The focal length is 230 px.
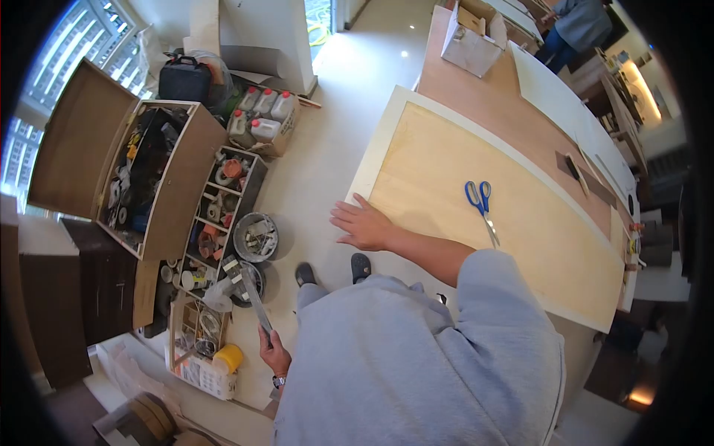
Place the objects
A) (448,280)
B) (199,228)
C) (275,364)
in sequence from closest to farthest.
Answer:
(448,280) → (275,364) → (199,228)

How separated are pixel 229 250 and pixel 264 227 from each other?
0.783 ft

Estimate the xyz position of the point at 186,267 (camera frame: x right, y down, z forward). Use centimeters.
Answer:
(-96.3, 25.1, 109.5)

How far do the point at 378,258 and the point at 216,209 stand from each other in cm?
98.9

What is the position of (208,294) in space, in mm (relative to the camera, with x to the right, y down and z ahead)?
(-698, 345, 948)

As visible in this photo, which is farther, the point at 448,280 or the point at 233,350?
the point at 233,350

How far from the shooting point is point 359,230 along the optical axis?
1.691 ft

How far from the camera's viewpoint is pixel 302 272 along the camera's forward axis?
1.27m

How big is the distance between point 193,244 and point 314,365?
1.21 m

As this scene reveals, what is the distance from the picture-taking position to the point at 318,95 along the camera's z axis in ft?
4.71

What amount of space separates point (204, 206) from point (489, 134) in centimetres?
142.3

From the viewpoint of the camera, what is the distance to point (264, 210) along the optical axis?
1377 mm

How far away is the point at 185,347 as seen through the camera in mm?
1097

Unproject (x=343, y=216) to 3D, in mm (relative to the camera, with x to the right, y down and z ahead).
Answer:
(-13, -20, 535)

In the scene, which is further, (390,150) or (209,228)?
(209,228)

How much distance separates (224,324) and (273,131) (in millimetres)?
1219

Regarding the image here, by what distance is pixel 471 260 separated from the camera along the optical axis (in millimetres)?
307

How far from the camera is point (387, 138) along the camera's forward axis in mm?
578

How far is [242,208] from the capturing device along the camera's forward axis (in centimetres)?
115.6

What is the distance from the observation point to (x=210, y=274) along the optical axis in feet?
3.70

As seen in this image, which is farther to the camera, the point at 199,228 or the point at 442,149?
the point at 199,228

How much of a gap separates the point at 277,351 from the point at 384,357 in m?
0.36

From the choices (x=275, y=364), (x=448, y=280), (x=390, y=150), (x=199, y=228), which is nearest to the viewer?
(x=448, y=280)
